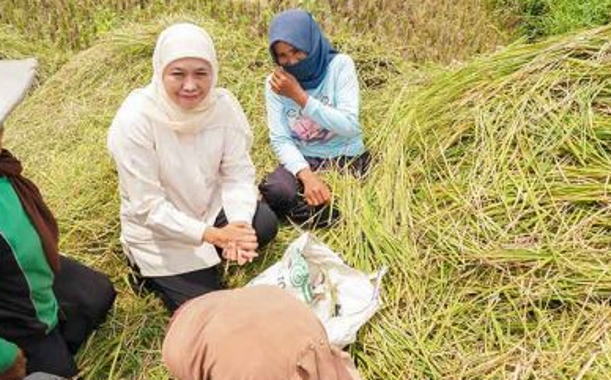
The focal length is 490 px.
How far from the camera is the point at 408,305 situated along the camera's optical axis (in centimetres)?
217

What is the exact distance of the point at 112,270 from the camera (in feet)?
8.71

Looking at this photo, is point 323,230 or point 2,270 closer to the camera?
point 2,270

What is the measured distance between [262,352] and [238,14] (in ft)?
19.3

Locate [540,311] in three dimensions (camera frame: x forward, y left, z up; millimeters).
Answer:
(1864, -897, -463)

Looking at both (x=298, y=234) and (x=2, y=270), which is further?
(x=298, y=234)

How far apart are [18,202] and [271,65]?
118 inches

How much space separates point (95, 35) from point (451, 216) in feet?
16.7

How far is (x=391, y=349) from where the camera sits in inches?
81.3

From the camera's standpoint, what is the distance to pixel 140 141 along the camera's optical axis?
2188mm

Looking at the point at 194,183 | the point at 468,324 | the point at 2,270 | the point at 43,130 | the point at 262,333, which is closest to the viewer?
the point at 262,333

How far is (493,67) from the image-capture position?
112 inches

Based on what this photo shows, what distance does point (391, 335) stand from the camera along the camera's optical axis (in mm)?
2124

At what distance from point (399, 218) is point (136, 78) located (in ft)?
9.21

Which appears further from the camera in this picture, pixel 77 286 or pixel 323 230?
pixel 323 230

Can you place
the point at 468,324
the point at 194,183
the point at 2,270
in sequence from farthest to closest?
the point at 194,183 > the point at 468,324 > the point at 2,270

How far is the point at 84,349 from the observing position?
7.47ft

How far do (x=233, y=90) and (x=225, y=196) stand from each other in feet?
5.53

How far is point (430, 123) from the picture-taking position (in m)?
2.76

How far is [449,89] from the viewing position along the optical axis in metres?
2.88

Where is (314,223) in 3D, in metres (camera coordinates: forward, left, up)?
(2.82, -0.05, -0.19)

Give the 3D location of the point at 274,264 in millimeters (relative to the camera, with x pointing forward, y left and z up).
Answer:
(2503, 158, -380)

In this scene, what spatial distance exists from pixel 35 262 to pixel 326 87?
5.87 feet
